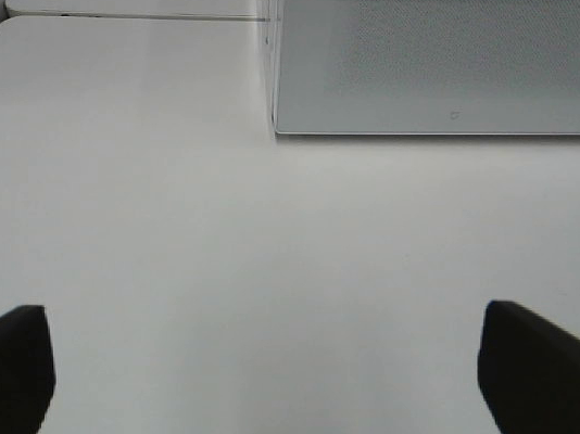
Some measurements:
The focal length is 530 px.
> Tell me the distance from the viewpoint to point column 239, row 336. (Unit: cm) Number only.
38.0
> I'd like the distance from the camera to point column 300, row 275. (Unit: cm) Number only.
41.7
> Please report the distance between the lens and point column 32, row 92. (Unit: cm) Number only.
54.5
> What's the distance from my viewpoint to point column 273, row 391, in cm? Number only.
35.6
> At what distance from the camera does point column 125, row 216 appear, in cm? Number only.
44.5
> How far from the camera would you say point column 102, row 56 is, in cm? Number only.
59.1
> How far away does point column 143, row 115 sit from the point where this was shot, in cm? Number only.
53.0
